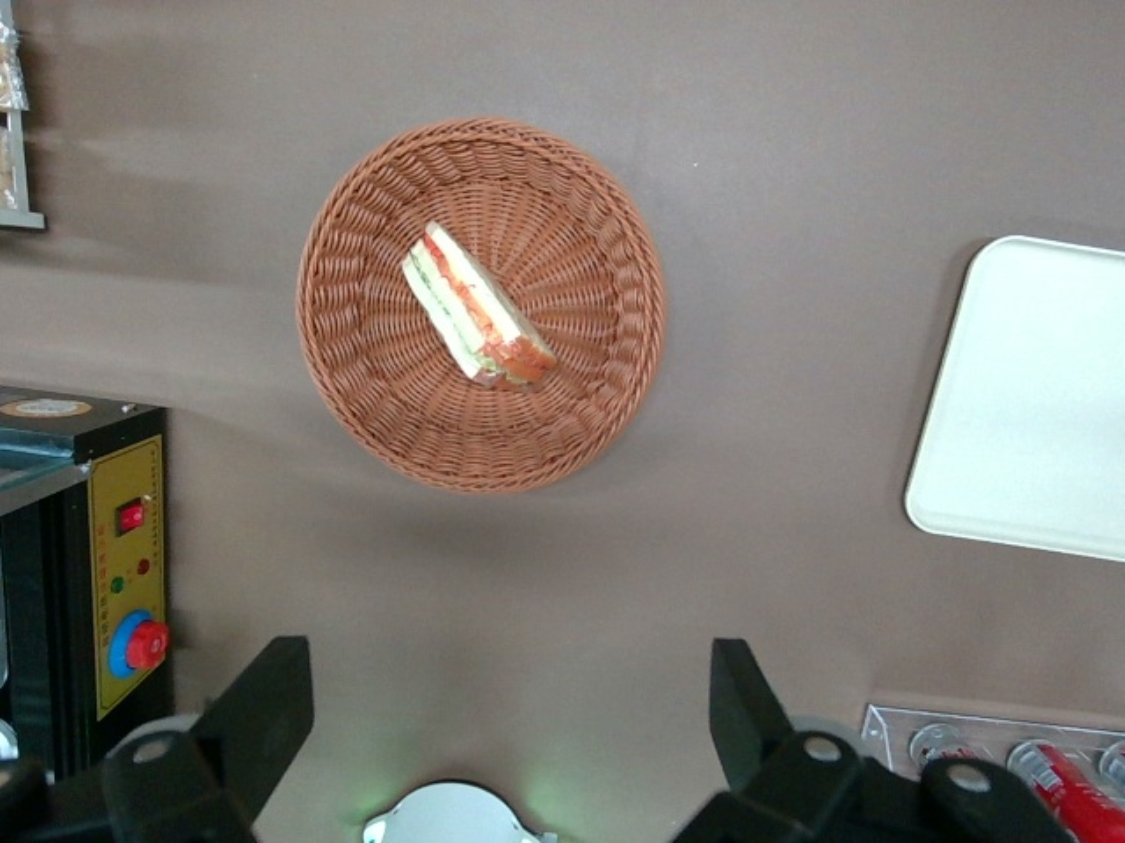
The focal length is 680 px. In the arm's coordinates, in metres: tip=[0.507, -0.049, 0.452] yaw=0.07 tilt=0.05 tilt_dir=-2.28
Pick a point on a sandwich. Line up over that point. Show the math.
Sandwich: at (475, 306)
Where the gripper would land: (567, 390)
Offset right in the picture ≈ -0.063 m
Offset up in the picture ≈ 0.074 m
Picture right, in the arm's axes = (cos(yaw), sin(yaw)) = (cos(0.07), sin(0.07)) = (0.998, 0.070)
Picture up, in the arm's axes = (-sin(yaw), cos(yaw)) = (-0.070, 0.998)
Move = offset right × picture right + offset up × picture up = -0.063 × (0.998, 0.070) + 0.074 × (-0.070, 0.998) = (-0.068, 0.069) m
New position = tip + move = (0.507, -0.049) + (-0.068, 0.069) = (0.439, 0.020) m
Length of the move = √((-0.068)² + 0.069²) = 0.097 m
Lined up to begin with (within 0.02 m)? 0.097 ≥ 0.02, so no
